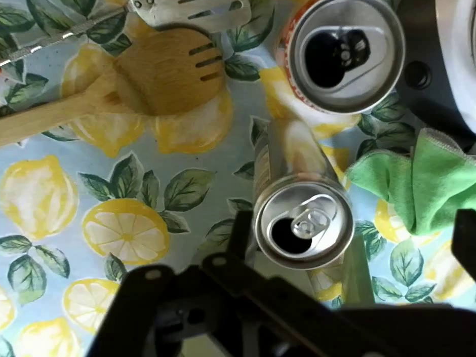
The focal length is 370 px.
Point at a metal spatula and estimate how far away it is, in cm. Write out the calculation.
Location: (198, 9)
Endpoints: (136, 13), (251, 13)
Size in pixels = 251 - 136 = 115 px
Real size ≈ 9.1 cm
Depth = focal length · real size / size in pixels = 370 · 9.1 / 115 = 29.3 cm
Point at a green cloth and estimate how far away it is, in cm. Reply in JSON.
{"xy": [441, 184], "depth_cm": 30.0}
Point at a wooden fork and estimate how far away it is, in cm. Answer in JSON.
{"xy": [162, 73], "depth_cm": 30.6}
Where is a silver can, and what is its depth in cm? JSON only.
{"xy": [304, 225], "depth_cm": 19.6}
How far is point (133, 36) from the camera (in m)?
0.302
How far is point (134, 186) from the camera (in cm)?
34.9
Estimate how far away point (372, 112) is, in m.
0.330
